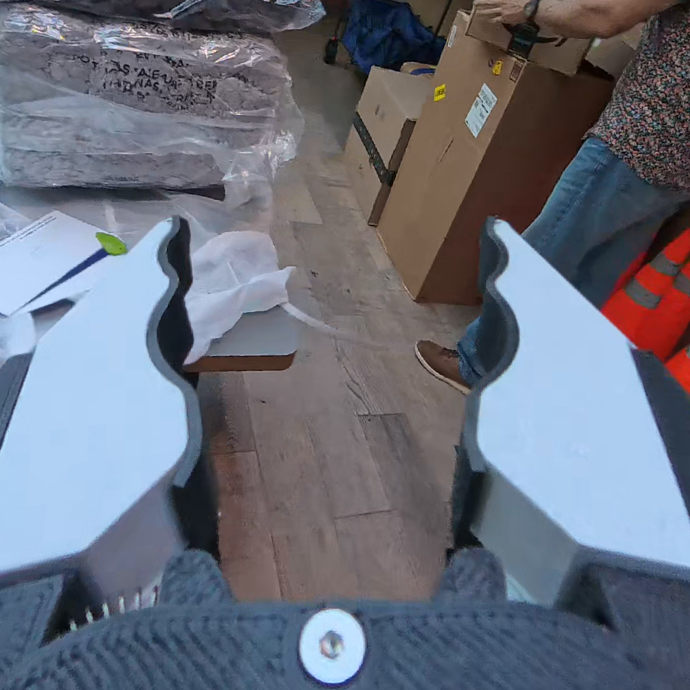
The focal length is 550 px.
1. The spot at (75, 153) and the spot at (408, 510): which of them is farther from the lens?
The spot at (408, 510) sits farther back.
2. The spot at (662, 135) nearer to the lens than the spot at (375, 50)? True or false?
true
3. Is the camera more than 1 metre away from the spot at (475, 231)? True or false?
true
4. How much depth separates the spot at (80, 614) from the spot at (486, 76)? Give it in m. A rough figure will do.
About 1.7 metres further away.
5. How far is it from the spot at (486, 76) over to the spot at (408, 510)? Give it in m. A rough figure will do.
I'd say 1.4 metres.
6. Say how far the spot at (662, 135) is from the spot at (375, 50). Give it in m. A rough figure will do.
Close to 2.7 metres.
